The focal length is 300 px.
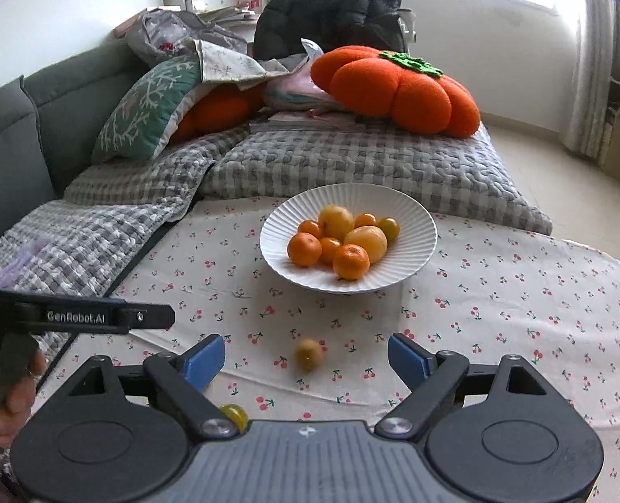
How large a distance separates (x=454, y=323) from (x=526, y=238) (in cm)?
20.7

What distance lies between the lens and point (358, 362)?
10.61 inches

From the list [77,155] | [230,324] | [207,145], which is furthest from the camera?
[77,155]

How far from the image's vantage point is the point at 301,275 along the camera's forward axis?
32.4cm

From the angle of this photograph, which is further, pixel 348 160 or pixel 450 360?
pixel 348 160

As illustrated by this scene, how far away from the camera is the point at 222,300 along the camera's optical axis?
1.146ft

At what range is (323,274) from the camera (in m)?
0.331

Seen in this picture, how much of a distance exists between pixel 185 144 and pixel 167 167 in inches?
4.62

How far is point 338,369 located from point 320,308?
7.9 centimetres

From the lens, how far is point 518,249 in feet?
1.176

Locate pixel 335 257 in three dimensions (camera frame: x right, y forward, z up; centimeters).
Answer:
(2.6, 31.4, -0.6)

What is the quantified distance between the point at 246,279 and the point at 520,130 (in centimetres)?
244.8

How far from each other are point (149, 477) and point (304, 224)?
345 millimetres

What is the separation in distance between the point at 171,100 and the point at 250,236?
372 millimetres

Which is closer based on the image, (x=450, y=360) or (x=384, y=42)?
(x=450, y=360)

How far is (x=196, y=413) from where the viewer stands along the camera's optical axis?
58 mm

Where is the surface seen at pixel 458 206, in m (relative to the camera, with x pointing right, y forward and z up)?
(0.224, 0.416, 0.070)

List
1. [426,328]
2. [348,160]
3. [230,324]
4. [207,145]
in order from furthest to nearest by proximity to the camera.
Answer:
[207,145], [348,160], [230,324], [426,328]

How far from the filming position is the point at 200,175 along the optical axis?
0.509 m

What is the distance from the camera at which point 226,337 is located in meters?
0.308

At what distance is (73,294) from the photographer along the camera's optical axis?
12.91 inches

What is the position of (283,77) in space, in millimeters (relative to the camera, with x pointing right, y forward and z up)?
(-62, 651, 427)

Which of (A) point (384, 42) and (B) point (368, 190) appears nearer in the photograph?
(B) point (368, 190)
